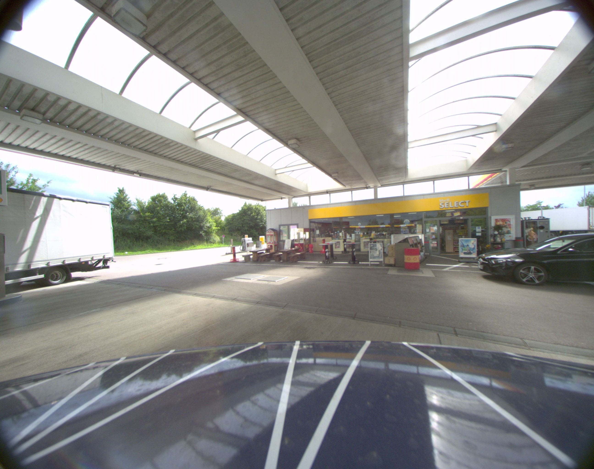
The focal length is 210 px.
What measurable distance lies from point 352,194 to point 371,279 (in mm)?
9790

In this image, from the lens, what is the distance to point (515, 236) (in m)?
11.5

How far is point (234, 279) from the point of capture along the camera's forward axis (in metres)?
8.71

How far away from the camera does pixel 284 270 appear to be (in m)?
11.0

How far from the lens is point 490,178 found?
13368mm

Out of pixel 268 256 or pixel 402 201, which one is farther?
pixel 268 256

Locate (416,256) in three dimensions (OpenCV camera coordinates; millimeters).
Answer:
(4832, 794, 8556)

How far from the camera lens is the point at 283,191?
618 inches

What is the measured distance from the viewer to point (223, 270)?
11.8 m

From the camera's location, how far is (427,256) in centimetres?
1284

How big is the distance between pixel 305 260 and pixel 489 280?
932 centimetres

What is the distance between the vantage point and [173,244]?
1165 inches

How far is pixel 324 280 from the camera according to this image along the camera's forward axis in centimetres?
794

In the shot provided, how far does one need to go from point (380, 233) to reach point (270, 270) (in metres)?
15.4

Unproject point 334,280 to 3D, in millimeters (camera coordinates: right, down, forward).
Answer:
(1375, 1645, 7814)

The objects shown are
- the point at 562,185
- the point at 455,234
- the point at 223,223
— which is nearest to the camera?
the point at 455,234

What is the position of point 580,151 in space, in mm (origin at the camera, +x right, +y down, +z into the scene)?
(12480, -3775, 9210)

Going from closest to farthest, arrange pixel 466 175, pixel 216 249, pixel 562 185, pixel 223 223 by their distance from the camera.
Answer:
pixel 466 175
pixel 562 185
pixel 216 249
pixel 223 223

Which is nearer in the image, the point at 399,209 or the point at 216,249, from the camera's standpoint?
the point at 399,209

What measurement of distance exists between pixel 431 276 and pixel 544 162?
376 inches

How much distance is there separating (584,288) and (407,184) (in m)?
9.81

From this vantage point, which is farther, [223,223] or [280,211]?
[223,223]

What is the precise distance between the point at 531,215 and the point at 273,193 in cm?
3831
